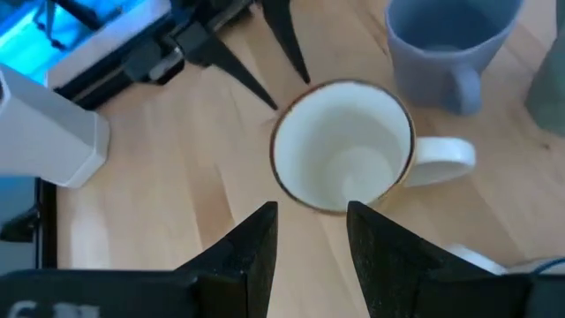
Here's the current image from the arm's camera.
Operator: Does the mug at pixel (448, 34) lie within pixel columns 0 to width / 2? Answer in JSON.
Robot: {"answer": "no"}
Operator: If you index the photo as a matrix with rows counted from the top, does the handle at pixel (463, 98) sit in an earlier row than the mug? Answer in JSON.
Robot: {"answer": "no"}
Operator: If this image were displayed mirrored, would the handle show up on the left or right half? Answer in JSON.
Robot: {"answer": "left"}
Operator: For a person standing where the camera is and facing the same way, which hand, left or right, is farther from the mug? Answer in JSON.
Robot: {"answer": "left"}
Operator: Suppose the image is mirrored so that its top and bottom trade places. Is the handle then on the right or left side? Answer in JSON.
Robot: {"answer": "right"}
